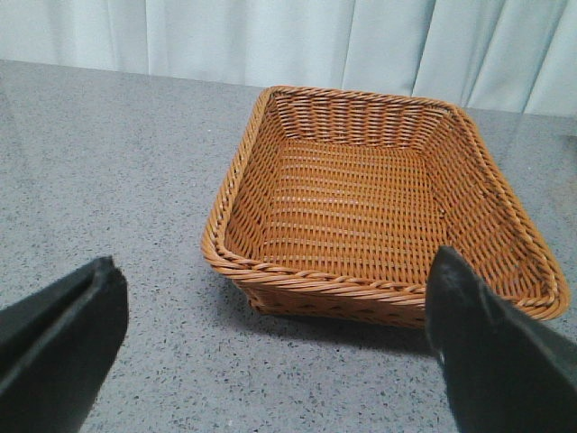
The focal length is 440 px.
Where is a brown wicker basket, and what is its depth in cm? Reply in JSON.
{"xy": [361, 207], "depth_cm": 43.5}
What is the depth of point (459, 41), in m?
0.663
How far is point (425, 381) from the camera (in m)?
0.293
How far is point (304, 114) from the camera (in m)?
0.544
